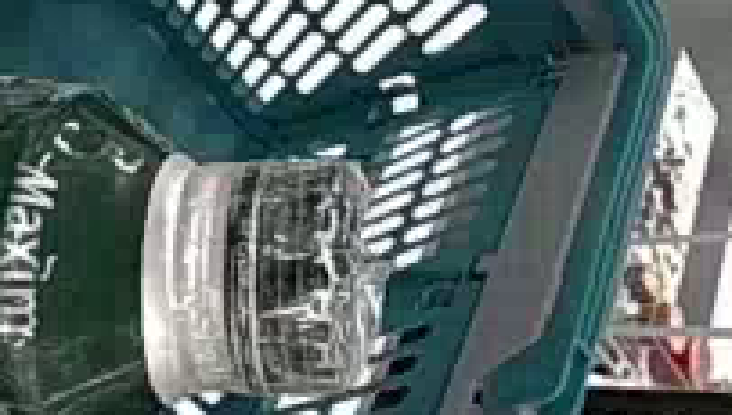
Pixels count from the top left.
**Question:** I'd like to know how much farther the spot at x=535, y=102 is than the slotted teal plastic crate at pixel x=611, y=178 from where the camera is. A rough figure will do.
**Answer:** 5 centimetres.

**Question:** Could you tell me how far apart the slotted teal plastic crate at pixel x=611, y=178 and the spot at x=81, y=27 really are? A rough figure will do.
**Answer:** 28 centimetres.

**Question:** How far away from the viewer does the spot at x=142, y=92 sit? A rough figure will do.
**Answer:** 43 centimetres.

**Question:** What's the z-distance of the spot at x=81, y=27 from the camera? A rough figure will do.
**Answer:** 41 centimetres.

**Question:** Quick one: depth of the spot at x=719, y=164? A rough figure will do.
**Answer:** 335 centimetres.

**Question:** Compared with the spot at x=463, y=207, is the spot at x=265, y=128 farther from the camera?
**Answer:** Yep.

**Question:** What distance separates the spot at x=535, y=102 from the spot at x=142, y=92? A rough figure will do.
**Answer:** 22 centimetres.

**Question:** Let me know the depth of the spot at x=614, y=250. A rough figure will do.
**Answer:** 29 centimetres.

